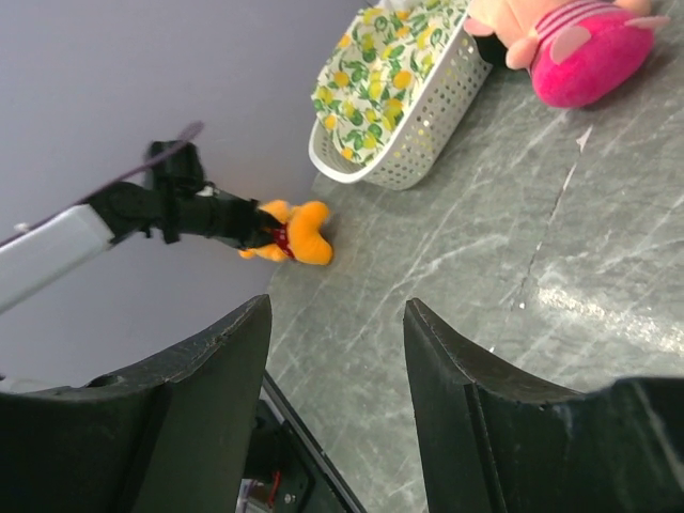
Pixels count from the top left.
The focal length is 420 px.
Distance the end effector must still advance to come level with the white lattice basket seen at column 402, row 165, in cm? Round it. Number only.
32
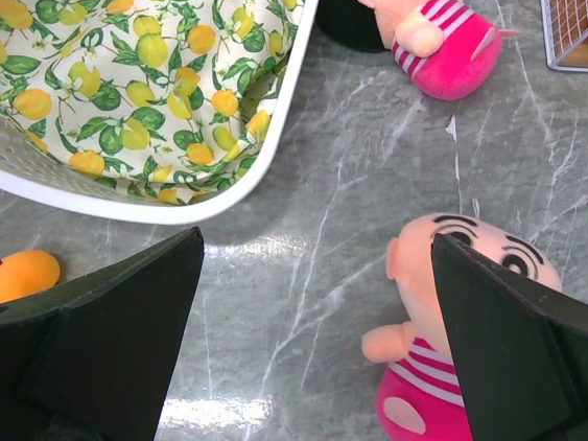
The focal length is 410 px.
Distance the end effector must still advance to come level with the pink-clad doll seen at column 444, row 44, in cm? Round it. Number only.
22
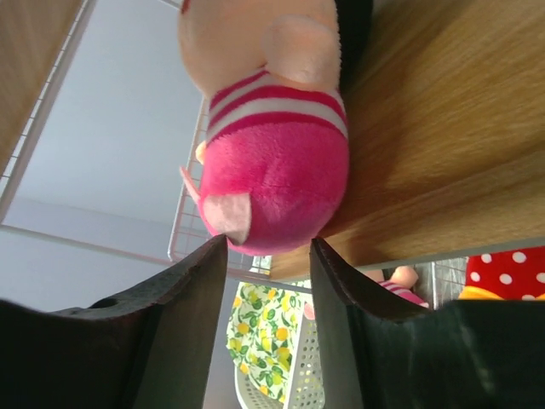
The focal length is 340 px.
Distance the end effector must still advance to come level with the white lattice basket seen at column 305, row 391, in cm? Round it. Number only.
2
